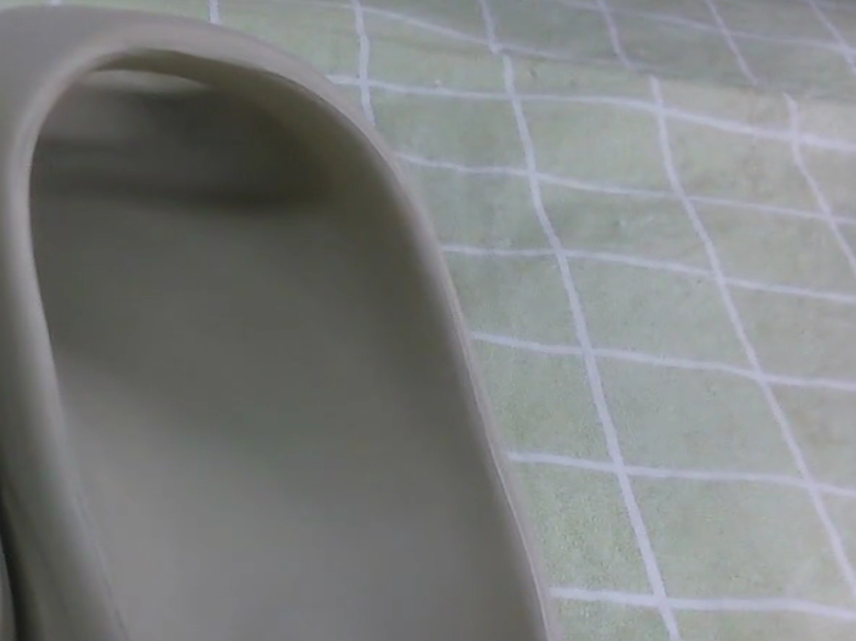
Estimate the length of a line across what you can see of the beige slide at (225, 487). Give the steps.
Actual span: about 9.3 cm
Edges: (10, 544), (483, 420)
Span in pixels = sqrt((483 - 10)^2 + (544 - 420)^2) = 489 px
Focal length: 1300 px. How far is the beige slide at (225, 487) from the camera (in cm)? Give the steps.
Depth = focal length * actual span / span in pixels = 1300 * 9.3 / 489 = 24.7 cm
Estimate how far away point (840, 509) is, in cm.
30.8
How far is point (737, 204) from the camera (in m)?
0.397
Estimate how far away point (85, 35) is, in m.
0.245
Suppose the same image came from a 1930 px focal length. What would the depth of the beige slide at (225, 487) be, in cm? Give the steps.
Depth = focal length * actual span / span in pixels = 1930 * 9.3 / 489 = 36.7 cm
